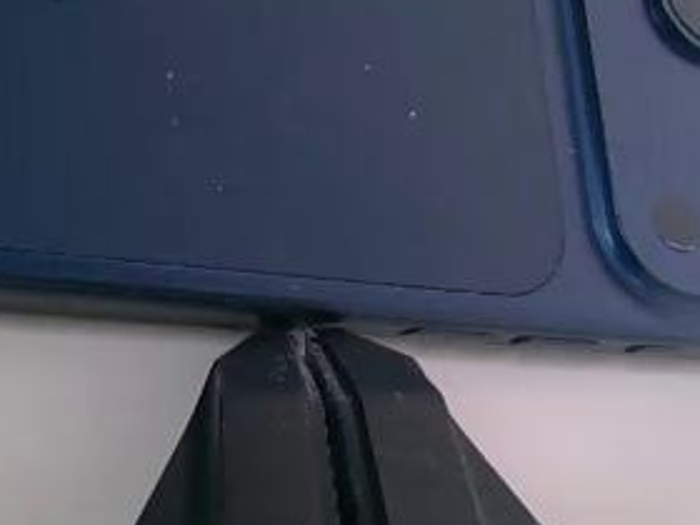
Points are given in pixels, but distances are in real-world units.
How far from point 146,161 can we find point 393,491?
41mm

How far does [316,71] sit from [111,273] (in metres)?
0.032

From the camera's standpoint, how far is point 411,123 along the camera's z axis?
4.20 inches

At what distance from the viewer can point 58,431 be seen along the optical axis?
0.291 ft

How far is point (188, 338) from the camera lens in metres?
0.096

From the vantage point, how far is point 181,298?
89 mm

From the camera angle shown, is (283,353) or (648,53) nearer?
(283,353)

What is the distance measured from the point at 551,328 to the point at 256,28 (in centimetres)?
4.4

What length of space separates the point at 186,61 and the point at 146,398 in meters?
0.033

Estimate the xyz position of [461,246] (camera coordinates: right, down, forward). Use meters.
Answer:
(0.011, -0.002, 0.104)

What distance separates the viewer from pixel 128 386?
0.302 feet

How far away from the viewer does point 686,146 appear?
0.127 meters

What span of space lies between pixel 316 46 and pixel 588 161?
0.036 metres

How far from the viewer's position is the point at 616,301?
0.114 metres

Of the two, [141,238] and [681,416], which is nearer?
[141,238]

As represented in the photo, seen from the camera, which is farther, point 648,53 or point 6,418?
point 648,53

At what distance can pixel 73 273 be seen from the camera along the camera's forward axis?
3.31 inches

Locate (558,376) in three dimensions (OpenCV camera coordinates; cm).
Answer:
(2.4, 1.3, 11.9)

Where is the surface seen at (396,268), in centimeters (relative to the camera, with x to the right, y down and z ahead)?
(0.4, 0.1, 9.9)

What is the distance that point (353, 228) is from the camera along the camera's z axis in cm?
9.9
